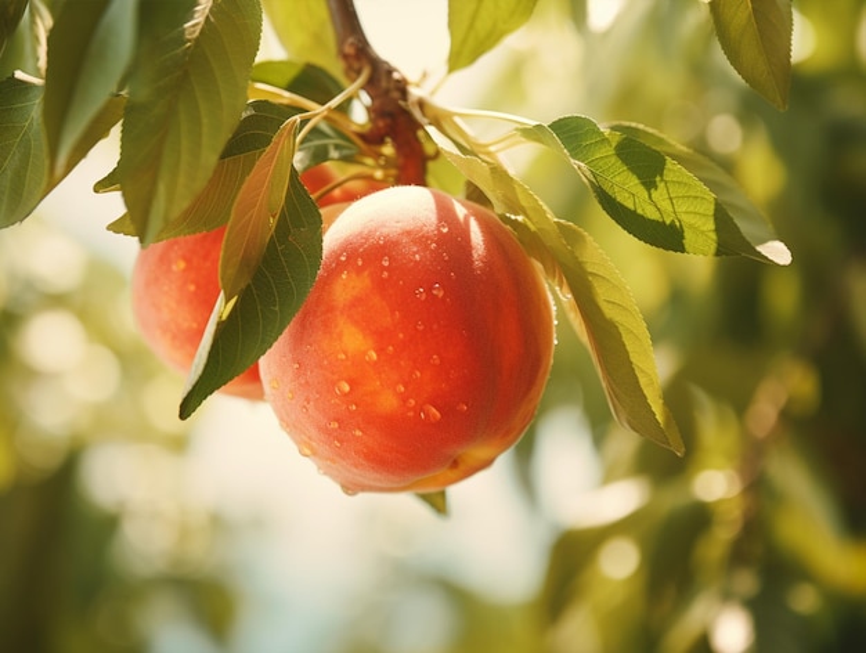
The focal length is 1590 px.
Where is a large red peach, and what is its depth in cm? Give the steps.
Position in the image: (412, 345)
Opposite edges: (346, 489), (479, 206)
Span in pixels = √((479 − 346)² + (489 − 206)²) = 313 px
Real span ≈ 7.6 cm
Distance from the camera = focal length × real span ÷ span in pixels = 1590 × 7.6 ÷ 313 = 38.6 cm
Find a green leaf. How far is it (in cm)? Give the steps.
Position in the image: (585, 300)
Opposite edges: (447, 151), (682, 450)
Span in pixels = √((682 − 447)² + (450 − 151)²) = 380 px
Real span ≈ 9.1 cm
Distance from the camera = focal length × real span ÷ span in pixels = 1590 × 9.1 ÷ 380 = 38.1 cm
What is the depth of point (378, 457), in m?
0.390
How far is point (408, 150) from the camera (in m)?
0.441
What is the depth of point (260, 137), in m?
0.377
